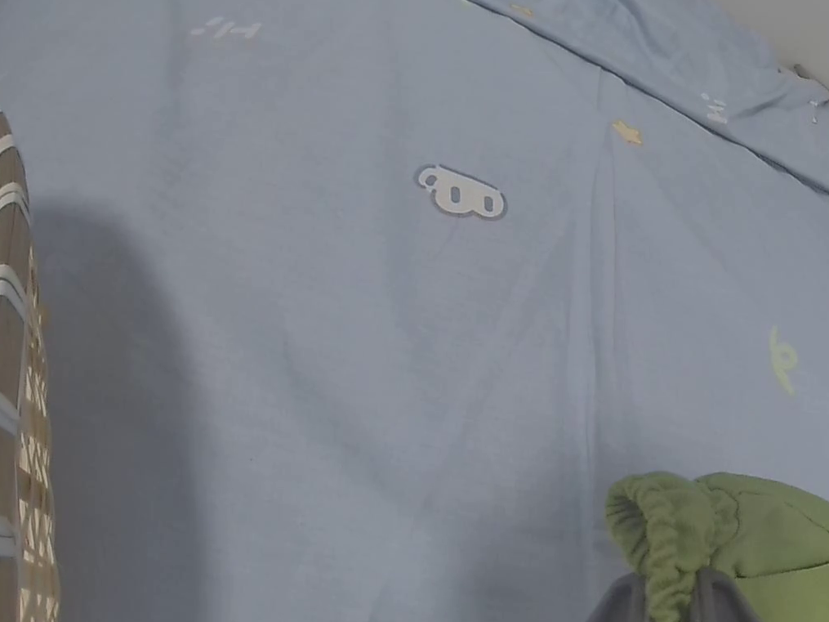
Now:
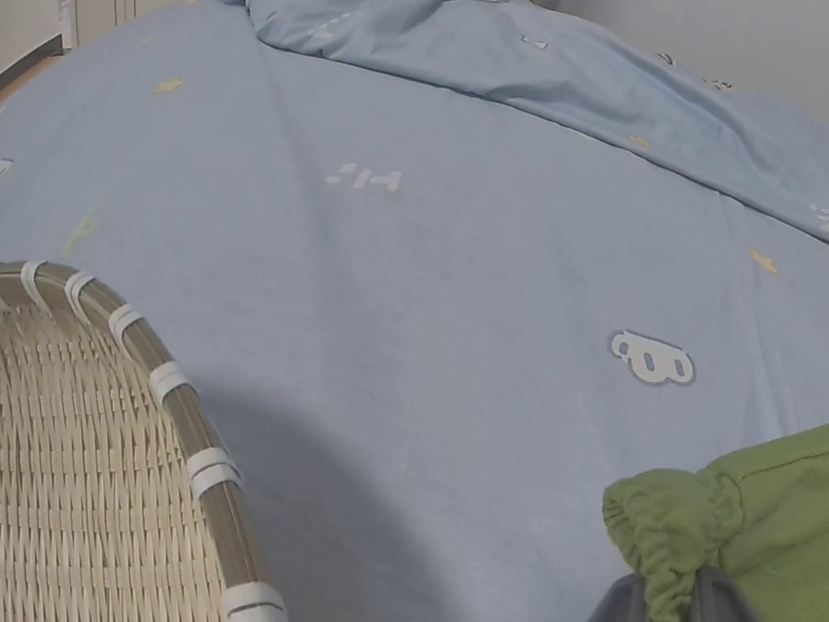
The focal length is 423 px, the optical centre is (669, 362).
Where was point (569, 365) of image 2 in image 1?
[368, 189]
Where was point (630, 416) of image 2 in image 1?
[418, 238]
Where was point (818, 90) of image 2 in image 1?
[761, 8]
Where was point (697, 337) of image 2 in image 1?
[521, 181]
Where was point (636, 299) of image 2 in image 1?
[462, 141]
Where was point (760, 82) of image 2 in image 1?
out of view
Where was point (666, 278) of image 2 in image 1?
[503, 127]
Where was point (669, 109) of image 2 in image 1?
out of view
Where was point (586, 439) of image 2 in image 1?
[365, 252]
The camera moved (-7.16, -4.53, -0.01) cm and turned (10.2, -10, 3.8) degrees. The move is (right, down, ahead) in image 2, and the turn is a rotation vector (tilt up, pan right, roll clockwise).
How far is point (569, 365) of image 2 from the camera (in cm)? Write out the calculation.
Match in image 1: (368, 189)
Lens distortion: too large to triangulate
Depth by eye ≈ 21.3 cm
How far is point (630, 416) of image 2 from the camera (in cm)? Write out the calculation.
Match in image 1: (418, 238)
Lens distortion: too large to triangulate
Depth by eye ≈ 21.1 cm
